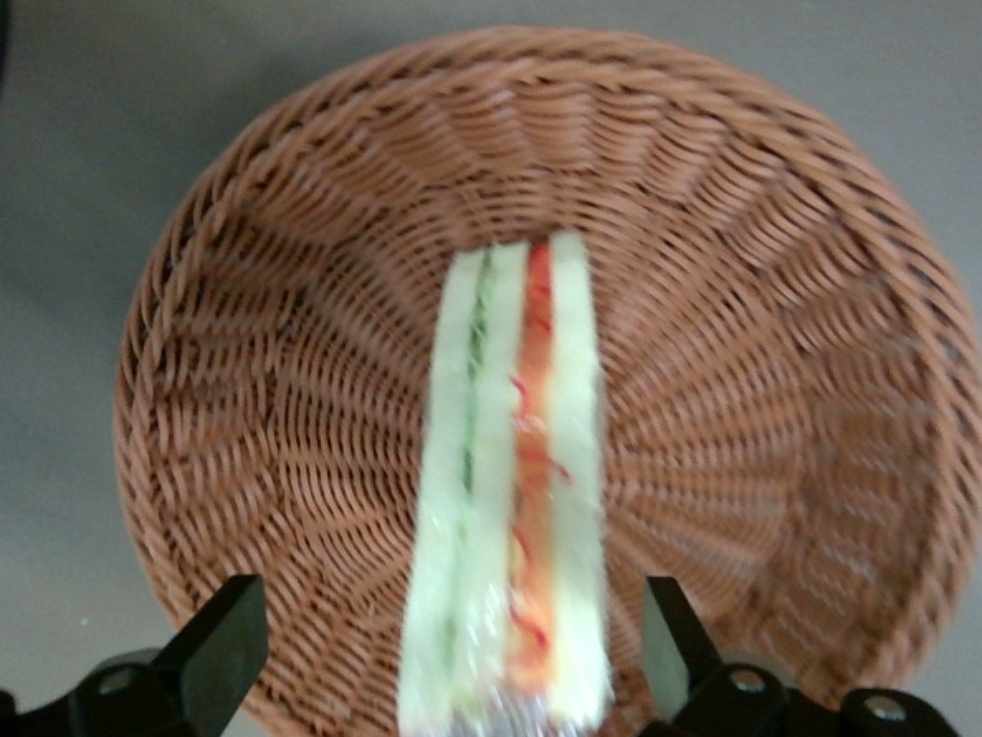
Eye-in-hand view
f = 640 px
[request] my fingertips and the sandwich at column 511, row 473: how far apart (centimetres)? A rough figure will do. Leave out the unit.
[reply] 3
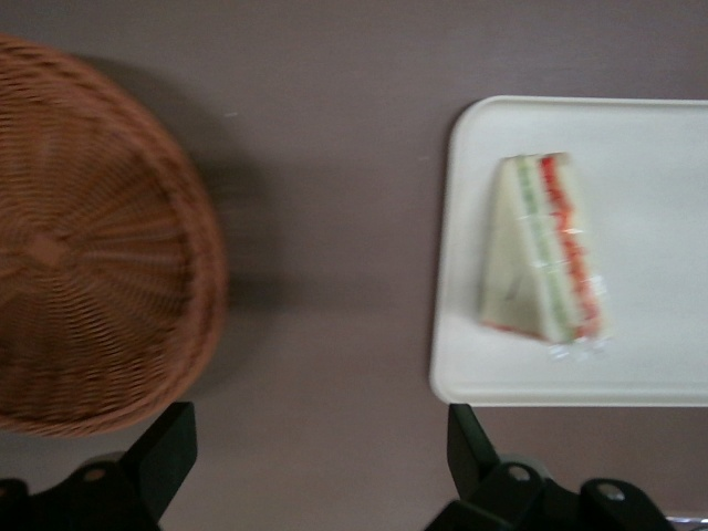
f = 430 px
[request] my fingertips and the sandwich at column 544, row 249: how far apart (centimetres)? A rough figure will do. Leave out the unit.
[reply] 23
